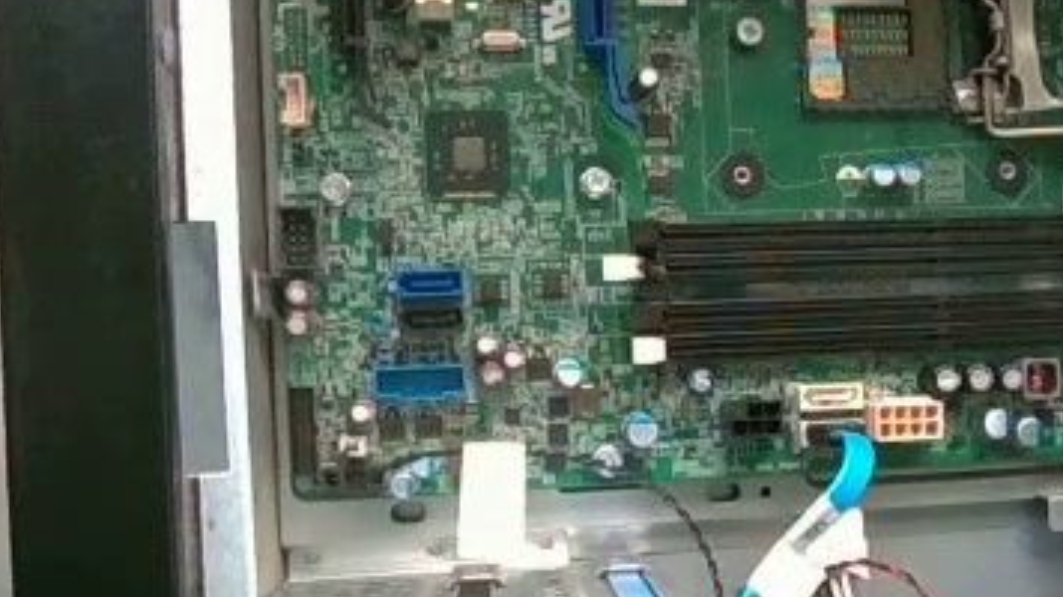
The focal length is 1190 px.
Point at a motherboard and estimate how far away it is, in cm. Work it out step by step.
Pixel: (655, 192)
Edges: (272, 62), (1009, 36)
Span in pixels = sqrt((1009 - 272)^2 + (62 - 36)^2) = 737 px
Actual span: about 19.2 cm
Depth = focal length * actual span / span in pixels = 1190 * 19.2 / 737 = 31.0 cm
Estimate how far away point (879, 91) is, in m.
0.32
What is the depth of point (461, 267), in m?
0.30
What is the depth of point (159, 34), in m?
0.14
